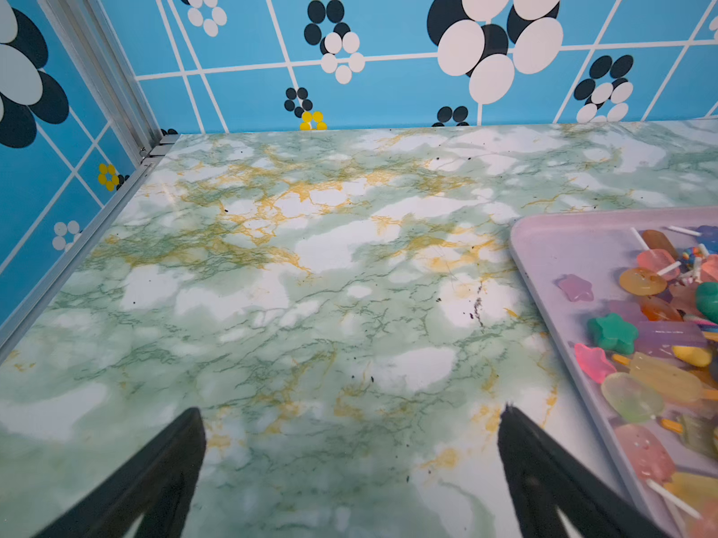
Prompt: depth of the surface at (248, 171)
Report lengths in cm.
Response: 32.6 cm

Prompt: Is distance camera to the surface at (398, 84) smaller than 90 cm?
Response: Yes

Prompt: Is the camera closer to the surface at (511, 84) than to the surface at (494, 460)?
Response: No

